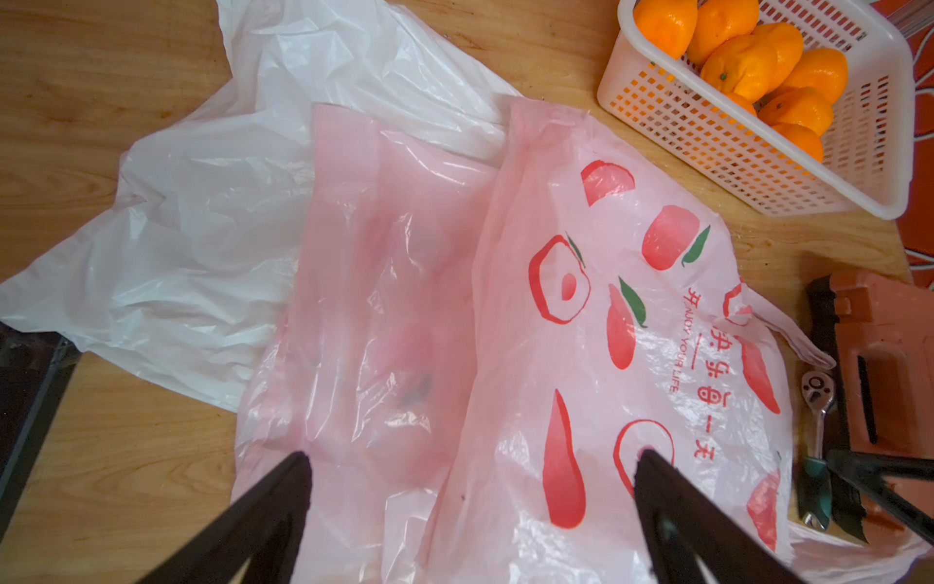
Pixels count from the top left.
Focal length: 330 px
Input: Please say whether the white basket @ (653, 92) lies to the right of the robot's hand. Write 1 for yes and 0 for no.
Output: 1
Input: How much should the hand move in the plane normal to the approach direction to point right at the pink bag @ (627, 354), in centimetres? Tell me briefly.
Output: Go 10 centimetres right and 5 centimetres down.
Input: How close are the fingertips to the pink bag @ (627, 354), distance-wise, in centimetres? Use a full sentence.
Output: The distance separating the pink bag @ (627, 354) from the fingertips is 15 centimetres.
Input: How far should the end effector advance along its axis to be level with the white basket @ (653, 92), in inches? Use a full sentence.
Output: In the pointing direction, the distance still to close between the jaws and the white basket @ (653, 92) is 12 inches.
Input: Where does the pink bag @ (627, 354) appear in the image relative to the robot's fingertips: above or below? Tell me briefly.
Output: In the image, the pink bag @ (627, 354) is above the robot's fingertips.
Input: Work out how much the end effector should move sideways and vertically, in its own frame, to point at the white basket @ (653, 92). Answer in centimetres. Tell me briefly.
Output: Move 18 centimetres right and 10 centimetres up.
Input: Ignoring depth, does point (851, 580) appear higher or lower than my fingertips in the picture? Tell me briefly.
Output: Point (851, 580) is lower in the picture.
